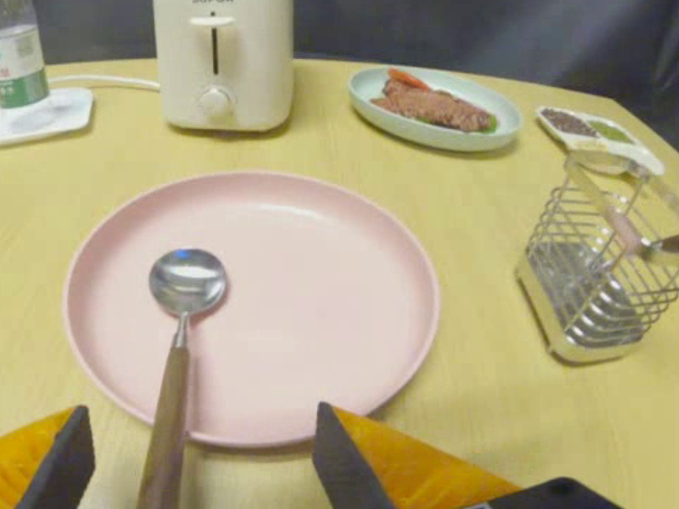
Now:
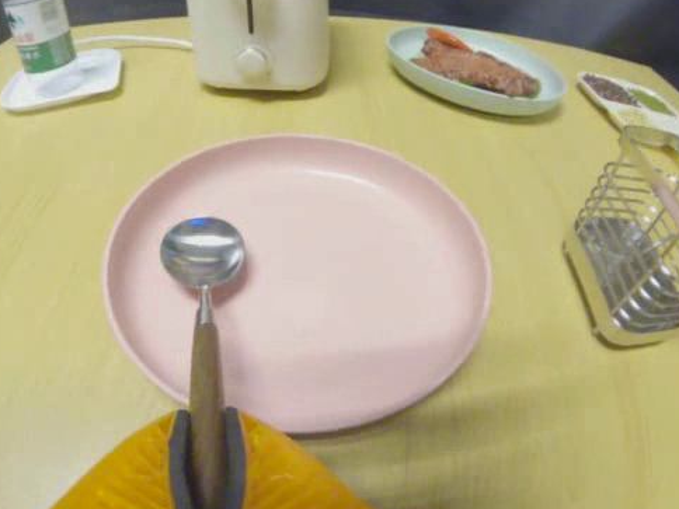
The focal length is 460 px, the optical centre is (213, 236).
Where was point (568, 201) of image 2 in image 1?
[521, 229]
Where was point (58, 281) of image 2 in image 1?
[23, 305]
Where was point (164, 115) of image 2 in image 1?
[130, 153]
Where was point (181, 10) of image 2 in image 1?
[151, 51]
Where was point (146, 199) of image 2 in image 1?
[109, 229]
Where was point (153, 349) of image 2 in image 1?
[111, 368]
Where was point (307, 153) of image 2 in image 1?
[265, 187]
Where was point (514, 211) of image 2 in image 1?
[466, 239]
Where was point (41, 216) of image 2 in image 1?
[9, 244]
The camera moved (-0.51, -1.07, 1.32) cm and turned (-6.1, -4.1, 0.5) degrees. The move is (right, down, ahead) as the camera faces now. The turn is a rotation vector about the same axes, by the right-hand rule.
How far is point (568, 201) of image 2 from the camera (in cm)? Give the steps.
Same point in image 1: (521, 229)
Lens distortion: too large to triangulate
Estimated depth ≈ 28.9 cm
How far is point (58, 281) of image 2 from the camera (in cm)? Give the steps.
Same point in image 1: (23, 305)
Lens distortion: too large to triangulate
Estimated depth ≈ 28.0 cm
